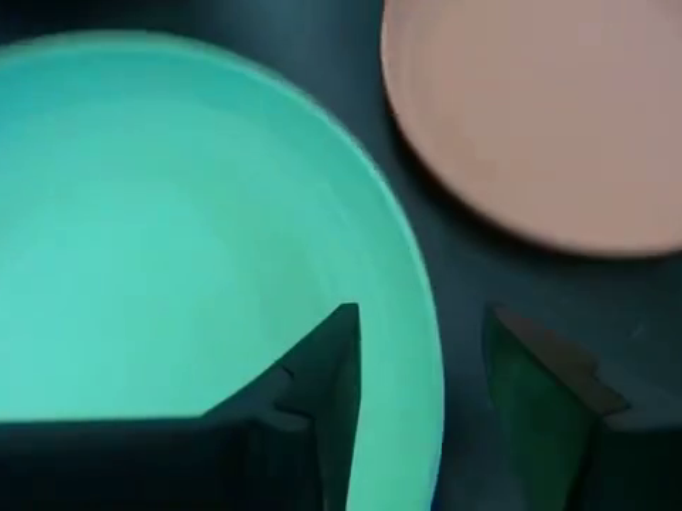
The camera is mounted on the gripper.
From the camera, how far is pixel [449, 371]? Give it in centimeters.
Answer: Approximately 18.1 cm.
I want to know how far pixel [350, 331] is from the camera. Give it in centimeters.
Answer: 8.8 cm, roughly.
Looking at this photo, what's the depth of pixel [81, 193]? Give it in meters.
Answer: Looks like 0.212 m.
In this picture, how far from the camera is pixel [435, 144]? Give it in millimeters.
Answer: The camera is 199 mm from pixel [435, 144].
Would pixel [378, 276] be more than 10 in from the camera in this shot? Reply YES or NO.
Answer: NO.
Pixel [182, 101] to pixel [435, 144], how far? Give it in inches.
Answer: approx 4.5 in
